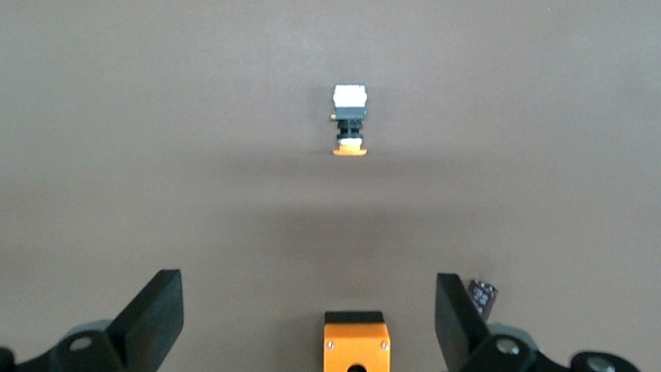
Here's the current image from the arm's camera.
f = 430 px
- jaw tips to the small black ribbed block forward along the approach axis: 320 mm
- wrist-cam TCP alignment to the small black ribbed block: right: 181 mm and down: 177 mm
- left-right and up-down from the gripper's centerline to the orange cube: right: 30 mm and down: 224 mm
